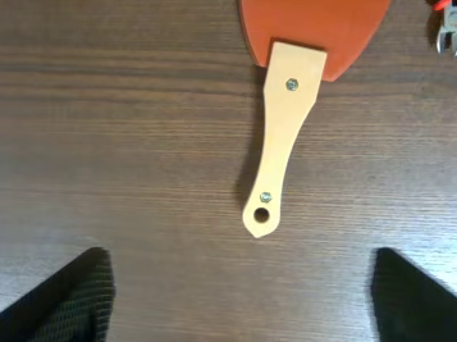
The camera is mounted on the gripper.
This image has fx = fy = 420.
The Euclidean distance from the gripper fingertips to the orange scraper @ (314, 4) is 21 centimeters.
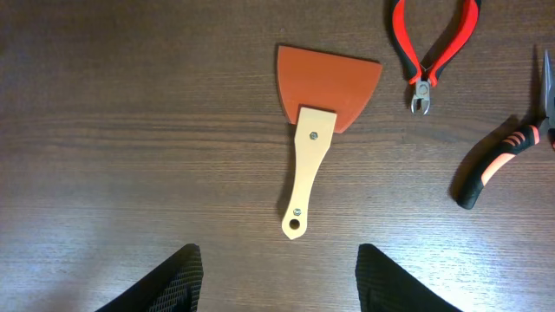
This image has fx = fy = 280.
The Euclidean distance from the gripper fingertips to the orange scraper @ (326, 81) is 20 centimeters.
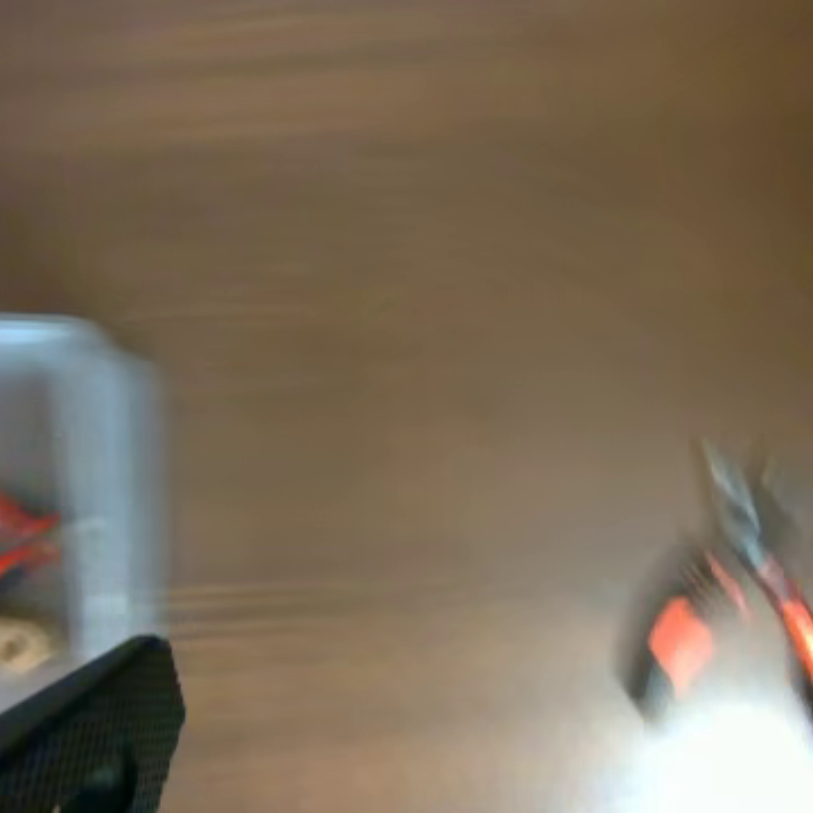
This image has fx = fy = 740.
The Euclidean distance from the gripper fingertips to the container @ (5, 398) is 38 centimeters.
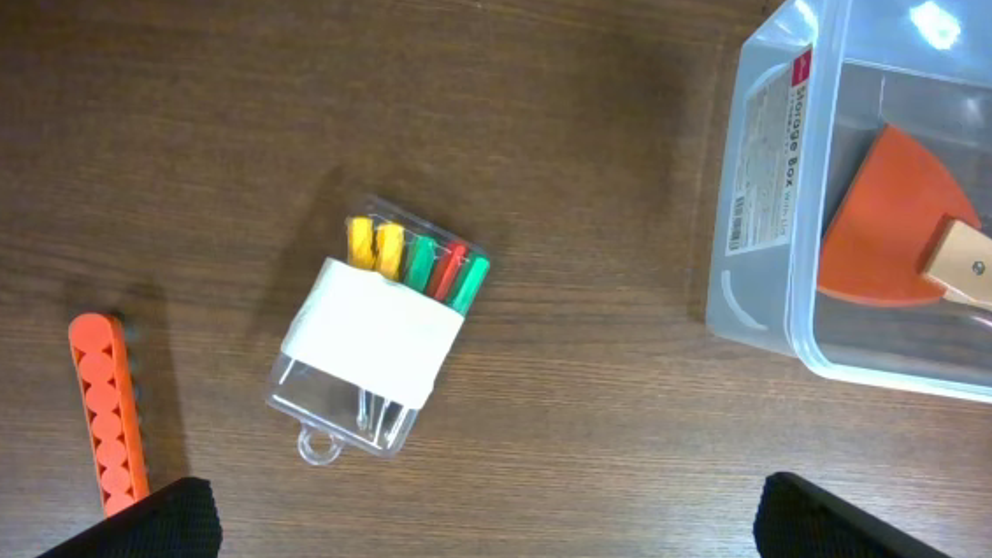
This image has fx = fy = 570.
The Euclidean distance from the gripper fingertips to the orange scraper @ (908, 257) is 32 centimeters.
